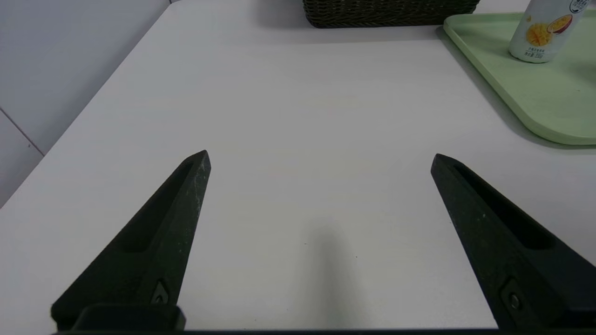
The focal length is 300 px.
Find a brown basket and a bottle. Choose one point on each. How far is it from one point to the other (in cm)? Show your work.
Brown basket: at (329, 13), depth ≈ 41.6 cm
Bottle: at (551, 16), depth ≈ 30.6 cm
Difference across the image ≈ 22.4 cm
Depth difference = 41.6 − 30.6 = 11.0 cm
Straight-line distance = √(difference across the image² + depth difference²) = √(22.4² + 11.0²) = 25.0 cm
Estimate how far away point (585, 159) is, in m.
0.238
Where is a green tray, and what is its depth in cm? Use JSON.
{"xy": [547, 91], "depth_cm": 30.2}
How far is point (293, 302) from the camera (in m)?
0.169
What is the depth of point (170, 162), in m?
0.251
